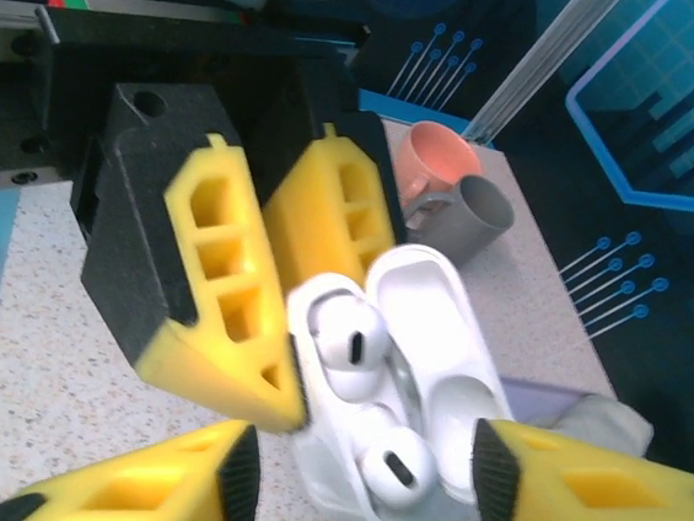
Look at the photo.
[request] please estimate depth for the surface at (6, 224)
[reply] about 41.3 cm
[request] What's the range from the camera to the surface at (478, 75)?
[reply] about 82.8 cm
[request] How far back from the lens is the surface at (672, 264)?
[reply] about 60.0 cm
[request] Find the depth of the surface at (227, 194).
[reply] about 10.3 cm
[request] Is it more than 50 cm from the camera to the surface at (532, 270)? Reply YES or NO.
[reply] YES
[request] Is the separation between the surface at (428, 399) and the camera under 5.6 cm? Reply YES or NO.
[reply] NO
